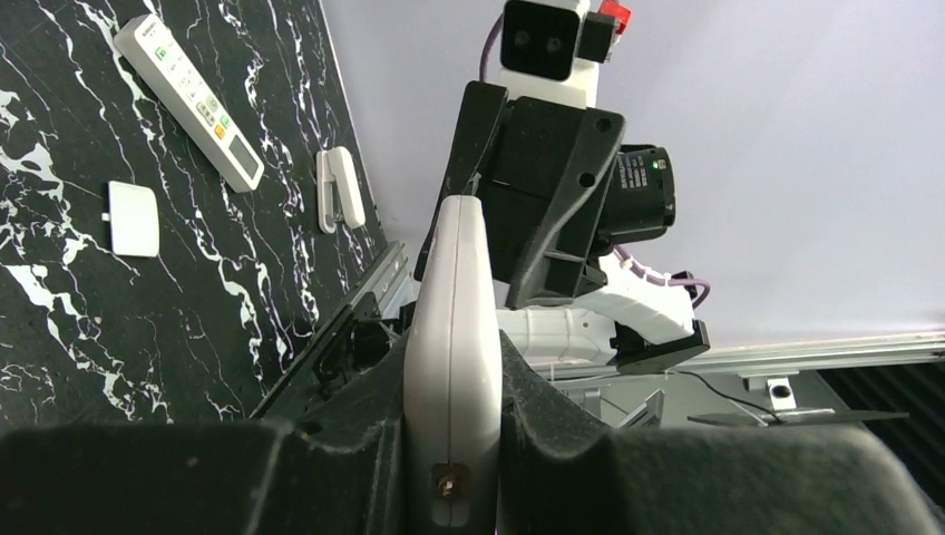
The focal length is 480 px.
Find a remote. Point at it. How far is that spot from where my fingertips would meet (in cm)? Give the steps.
Where the fingertips would meet: pixel (456, 329), depth ≈ 14.9 cm
Remote: pixel (146, 44), depth ≈ 33.6 cm
Forward = object depth - fingertip depth = 33.6 - 14.9 = 18.7 cm
Right of the fingertips ≈ -22.2 cm
Down from the fingertips ≈ -17.9 cm
Straight-line distance = √(forward² + right² + down²) = √(18.7² + (-22.2)² + (-17.9)²) = 34.1 cm
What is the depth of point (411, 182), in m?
0.83
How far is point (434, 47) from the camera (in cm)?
73.9
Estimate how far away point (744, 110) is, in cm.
70.2
